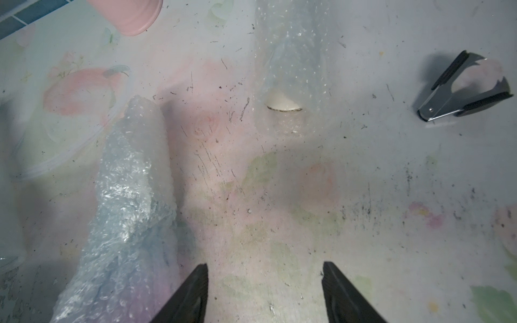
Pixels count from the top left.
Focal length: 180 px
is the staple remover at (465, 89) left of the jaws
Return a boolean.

False

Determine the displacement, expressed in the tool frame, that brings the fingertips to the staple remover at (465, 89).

Right 0.192 meters, then up 0.073 meters, then forward 0.123 meters

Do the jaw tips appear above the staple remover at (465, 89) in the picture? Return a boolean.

False

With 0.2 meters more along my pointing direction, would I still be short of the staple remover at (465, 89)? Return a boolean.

False

